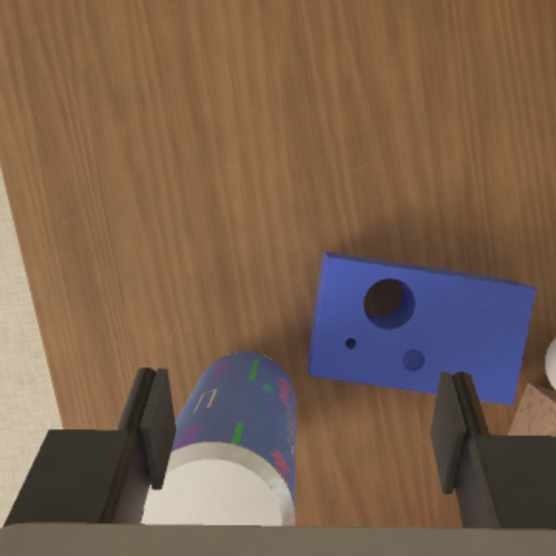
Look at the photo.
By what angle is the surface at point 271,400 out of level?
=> 90°
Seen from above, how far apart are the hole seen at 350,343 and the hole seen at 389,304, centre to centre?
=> 26 millimeters
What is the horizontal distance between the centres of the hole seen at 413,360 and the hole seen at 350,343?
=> 31 millimeters
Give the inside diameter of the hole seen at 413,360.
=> 11 millimeters
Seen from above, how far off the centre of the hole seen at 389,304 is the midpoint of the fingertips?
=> 42 millimeters
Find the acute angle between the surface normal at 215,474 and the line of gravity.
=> 0°
